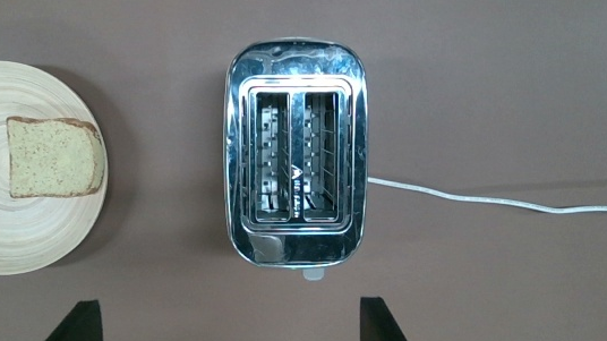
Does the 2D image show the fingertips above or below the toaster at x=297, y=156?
The fingertips appear below the toaster at x=297, y=156 in the 2D image.
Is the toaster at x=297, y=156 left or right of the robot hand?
Right.
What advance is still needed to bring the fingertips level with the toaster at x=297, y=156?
Estimated 315 mm.
